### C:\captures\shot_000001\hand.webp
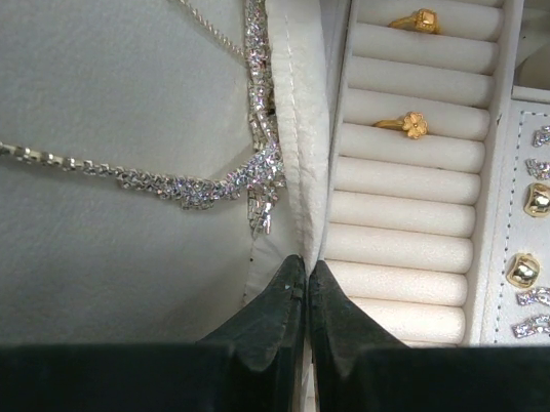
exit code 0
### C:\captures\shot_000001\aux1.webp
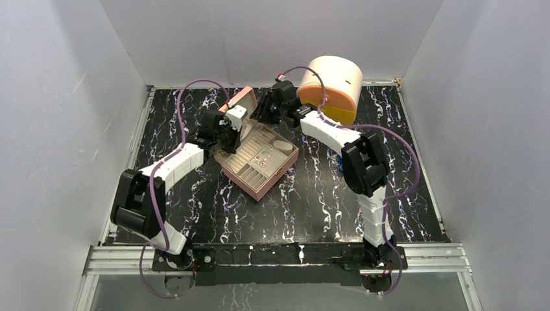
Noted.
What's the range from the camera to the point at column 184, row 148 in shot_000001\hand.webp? 12.7 cm.
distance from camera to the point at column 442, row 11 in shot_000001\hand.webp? 23.7 cm.
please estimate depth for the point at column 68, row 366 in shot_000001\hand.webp 3.4 cm.
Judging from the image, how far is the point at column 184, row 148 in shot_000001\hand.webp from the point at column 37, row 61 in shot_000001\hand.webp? 4.6 cm.
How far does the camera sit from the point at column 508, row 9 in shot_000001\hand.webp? 23.2 cm.
